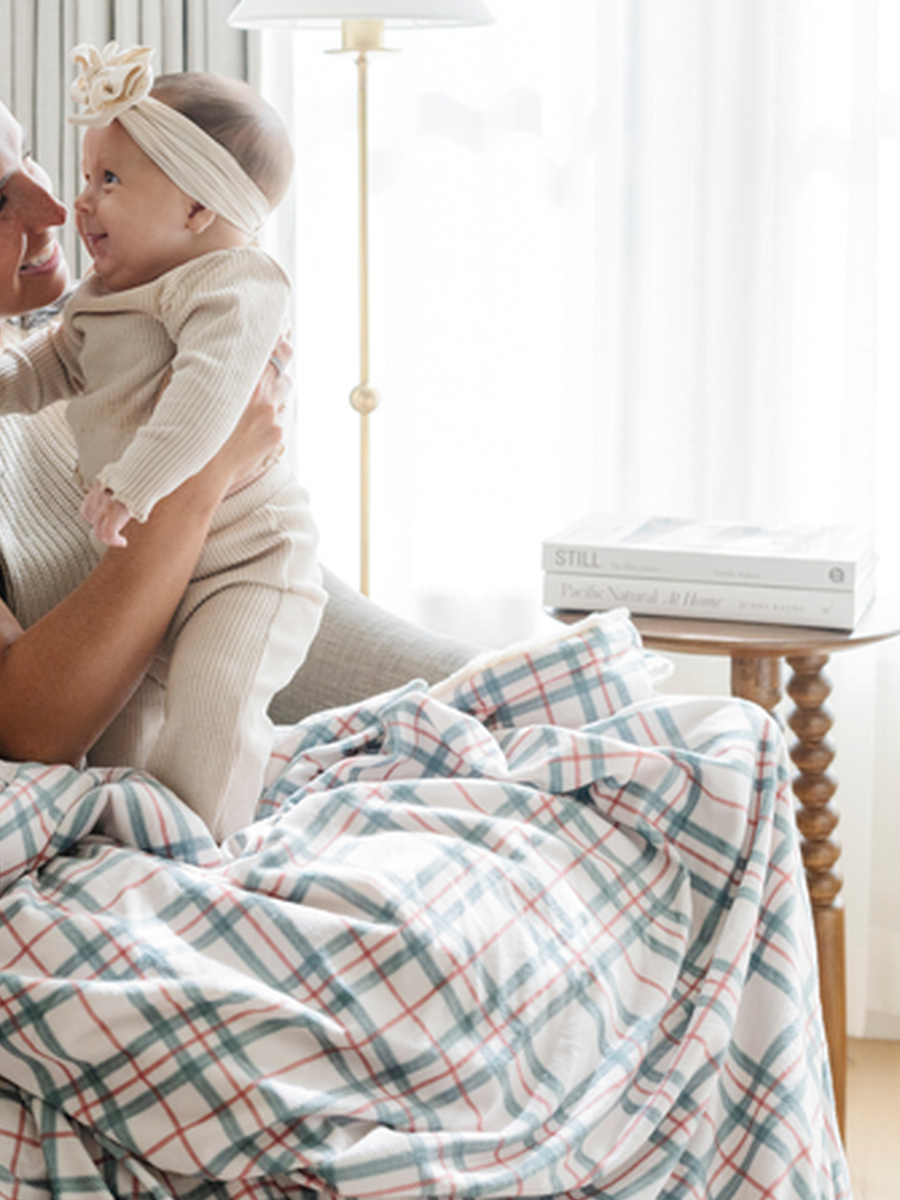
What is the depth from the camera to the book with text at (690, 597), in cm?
179.0
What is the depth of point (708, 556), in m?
1.823
